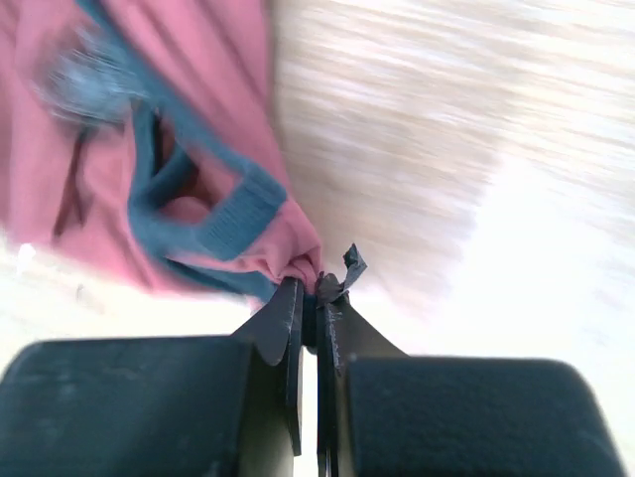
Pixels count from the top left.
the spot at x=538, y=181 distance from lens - 19.5 cm
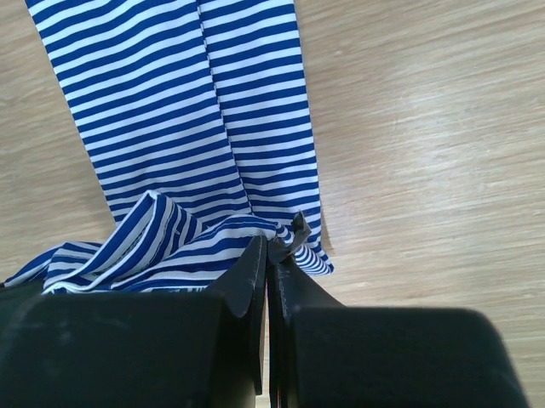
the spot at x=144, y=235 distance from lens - 16.5 cm
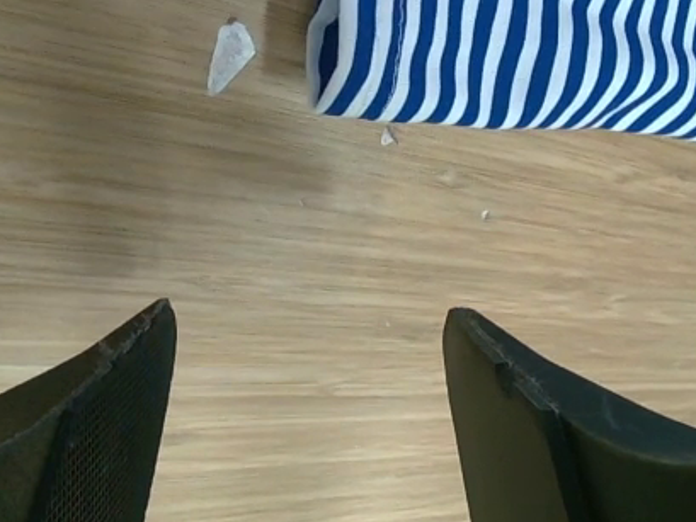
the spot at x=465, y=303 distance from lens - 21.4 cm
